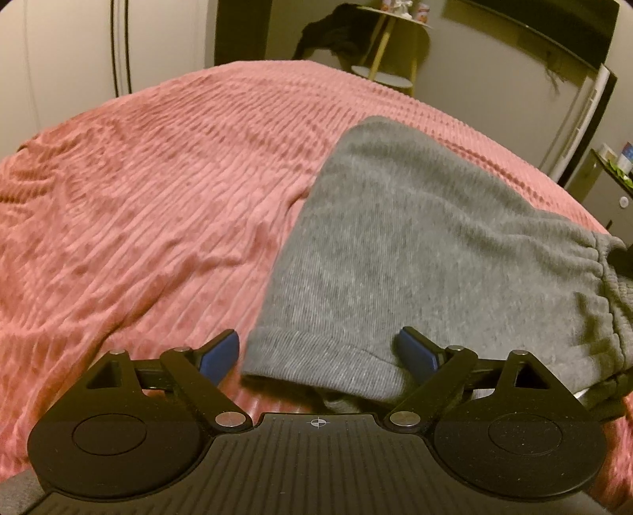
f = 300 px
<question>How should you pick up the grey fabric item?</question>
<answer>Pinch an edge gently and lift slowly.</answer>
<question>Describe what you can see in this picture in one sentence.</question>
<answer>An open gripper with blue-padded fingers is over a grey fabric item lying on a pink ribbed cover, with a small table and a wall-mounted screen in the background.</answer>
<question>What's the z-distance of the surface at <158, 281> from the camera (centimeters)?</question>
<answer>around 17.6 cm</answer>
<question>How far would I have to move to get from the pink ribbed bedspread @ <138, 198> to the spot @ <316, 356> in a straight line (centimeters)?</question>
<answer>around 21.1 cm</answer>
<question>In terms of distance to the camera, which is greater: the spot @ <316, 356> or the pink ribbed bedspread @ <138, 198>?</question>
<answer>the pink ribbed bedspread</answer>
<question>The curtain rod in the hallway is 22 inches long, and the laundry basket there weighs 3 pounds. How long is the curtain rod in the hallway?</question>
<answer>22 inches</answer>
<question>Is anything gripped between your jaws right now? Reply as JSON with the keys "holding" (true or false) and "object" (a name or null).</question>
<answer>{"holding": false, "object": null}</answer>
